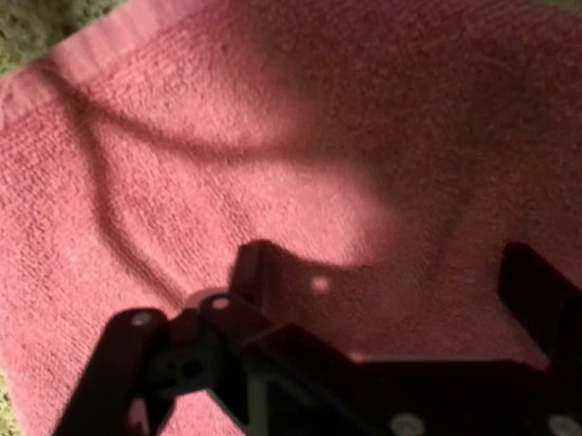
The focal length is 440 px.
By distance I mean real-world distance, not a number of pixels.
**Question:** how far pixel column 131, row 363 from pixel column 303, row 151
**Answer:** 9.0 cm.

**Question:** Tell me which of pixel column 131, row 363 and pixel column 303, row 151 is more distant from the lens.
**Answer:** Pixel column 303, row 151.

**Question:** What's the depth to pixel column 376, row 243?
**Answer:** 15.8 cm.

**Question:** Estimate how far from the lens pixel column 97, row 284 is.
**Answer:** 16.8 cm.

